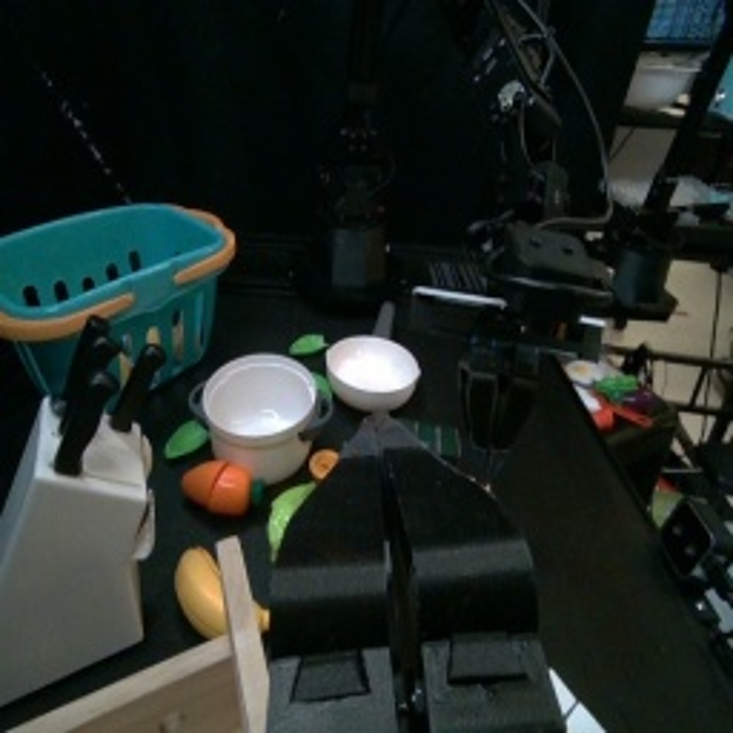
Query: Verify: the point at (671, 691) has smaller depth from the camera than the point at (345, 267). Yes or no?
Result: Yes
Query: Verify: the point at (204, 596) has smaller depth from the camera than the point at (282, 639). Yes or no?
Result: No
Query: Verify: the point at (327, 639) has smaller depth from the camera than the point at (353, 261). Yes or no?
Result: Yes
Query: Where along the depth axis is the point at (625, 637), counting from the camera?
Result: Maybe 0.436 metres.
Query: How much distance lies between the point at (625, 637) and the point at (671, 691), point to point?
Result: They're about 0.046 metres apart.
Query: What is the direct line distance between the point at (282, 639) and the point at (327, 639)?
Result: My estimate is 0.007 metres.
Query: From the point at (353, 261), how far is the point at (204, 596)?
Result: About 0.559 metres apart.
